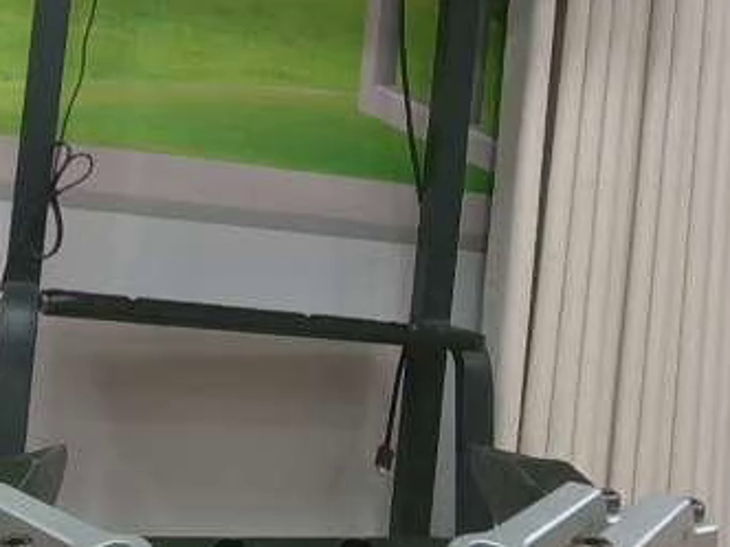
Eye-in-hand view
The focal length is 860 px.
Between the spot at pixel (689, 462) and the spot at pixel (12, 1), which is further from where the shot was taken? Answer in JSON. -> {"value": "spot at pixel (689, 462)"}
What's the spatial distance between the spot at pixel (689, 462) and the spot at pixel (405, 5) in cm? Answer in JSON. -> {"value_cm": 73.6}
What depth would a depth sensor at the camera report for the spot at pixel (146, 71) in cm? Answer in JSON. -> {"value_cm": 111.5}
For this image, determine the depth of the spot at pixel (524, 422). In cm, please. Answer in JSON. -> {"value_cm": 115.6}
